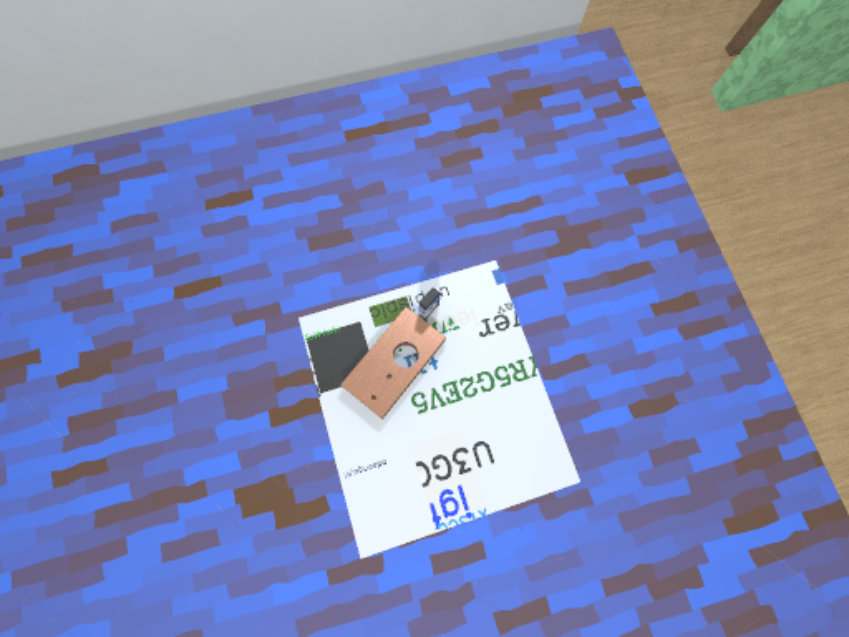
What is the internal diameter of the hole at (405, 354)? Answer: 3.1 centimeters
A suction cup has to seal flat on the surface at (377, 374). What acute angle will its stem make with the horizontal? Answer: 89 degrees
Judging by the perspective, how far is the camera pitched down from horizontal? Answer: 74 degrees
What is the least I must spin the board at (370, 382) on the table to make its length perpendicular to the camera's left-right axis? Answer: 34 degrees
